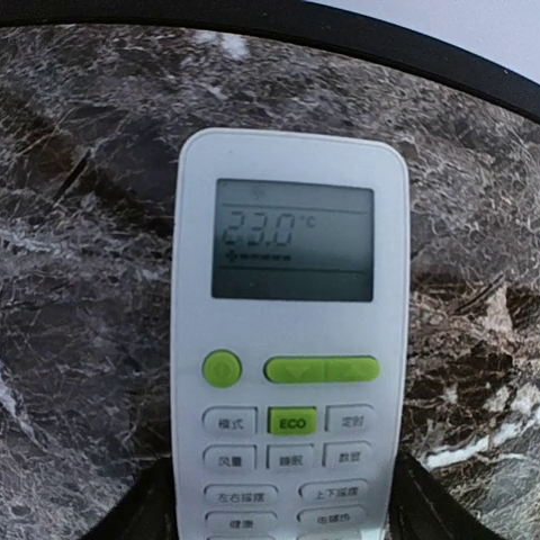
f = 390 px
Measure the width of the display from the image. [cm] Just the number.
3.5

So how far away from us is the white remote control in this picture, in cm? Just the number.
8.4

